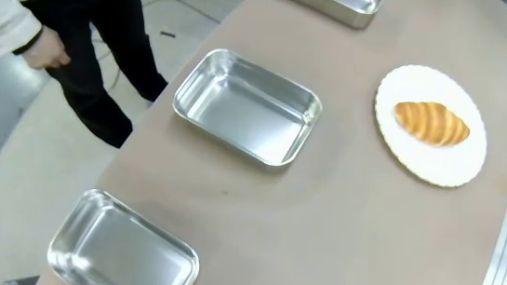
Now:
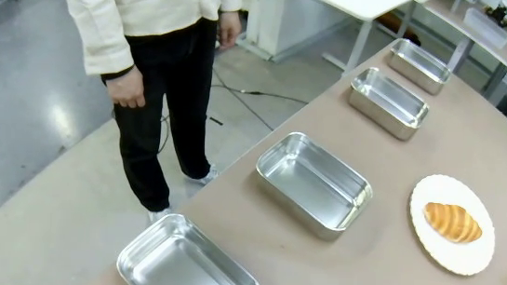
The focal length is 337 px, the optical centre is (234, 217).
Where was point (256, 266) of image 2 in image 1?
[198, 221]
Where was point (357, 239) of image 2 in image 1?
[314, 163]
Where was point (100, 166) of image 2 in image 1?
[61, 116]
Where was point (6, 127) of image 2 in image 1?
out of view
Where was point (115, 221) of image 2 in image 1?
[88, 167]
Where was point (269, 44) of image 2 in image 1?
out of view
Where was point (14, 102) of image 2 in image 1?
out of view
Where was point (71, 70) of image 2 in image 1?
hidden
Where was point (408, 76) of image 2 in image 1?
out of view
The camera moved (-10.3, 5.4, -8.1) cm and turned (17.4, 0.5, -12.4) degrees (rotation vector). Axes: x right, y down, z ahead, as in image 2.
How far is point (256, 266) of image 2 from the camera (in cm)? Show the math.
Same point in image 1: (198, 221)
Lens distortion: small
Without the rotation = (198, 221) rotated by (-17.4, -0.5, 12.4) degrees = (182, 317)
Shift in x = 182 - 256 = -74 px
Pixels from centre = 182 - 234 = -52 px
Depth = (focal length · move right - pixels from centre · move ahead) / shift = (337 · (-10.3) - (-52) · (-8.1)) / (-74) = (-3471.1 - 421.2) / (-74) = -3892.3 / (-74) = 52.6 cm
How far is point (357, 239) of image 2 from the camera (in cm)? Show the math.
Same point in image 1: (314, 163)
Lens distortion: too large to triangulate
Depth by eye ≈ 55.5 cm
